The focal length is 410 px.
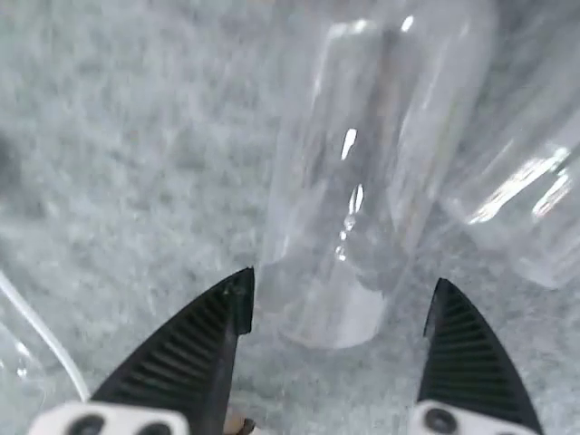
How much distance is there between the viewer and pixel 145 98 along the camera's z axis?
0.409 ft

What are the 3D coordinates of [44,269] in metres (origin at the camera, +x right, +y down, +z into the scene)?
(-0.100, 0.020, 0.161)

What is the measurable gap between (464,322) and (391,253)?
4.5 cm

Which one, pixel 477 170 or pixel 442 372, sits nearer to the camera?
pixel 442 372

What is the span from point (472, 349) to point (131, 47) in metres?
0.120

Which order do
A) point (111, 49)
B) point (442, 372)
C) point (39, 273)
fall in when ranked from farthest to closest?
point (39, 273) > point (111, 49) > point (442, 372)

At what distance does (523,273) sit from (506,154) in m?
0.048

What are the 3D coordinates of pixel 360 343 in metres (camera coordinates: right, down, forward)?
(0.026, 0.052, 0.171)

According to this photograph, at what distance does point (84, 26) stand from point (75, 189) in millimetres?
55

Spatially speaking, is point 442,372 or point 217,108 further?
point 217,108

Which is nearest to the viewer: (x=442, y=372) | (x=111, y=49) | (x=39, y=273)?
(x=442, y=372)

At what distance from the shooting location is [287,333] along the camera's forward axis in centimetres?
17.0

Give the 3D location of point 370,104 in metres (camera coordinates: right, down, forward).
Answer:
(0.021, -0.034, 0.121)

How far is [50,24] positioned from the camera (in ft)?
0.380

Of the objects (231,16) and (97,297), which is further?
(97,297)

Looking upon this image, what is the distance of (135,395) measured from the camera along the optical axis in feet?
0.271

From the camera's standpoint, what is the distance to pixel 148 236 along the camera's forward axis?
151 millimetres

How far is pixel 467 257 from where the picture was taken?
14.7cm

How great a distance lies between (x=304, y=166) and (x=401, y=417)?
0.135m

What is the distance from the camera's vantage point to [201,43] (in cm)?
11.5

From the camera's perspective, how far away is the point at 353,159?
130 mm

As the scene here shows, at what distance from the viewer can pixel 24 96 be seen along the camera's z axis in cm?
12.7

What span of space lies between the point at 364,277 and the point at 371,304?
0.044 feet
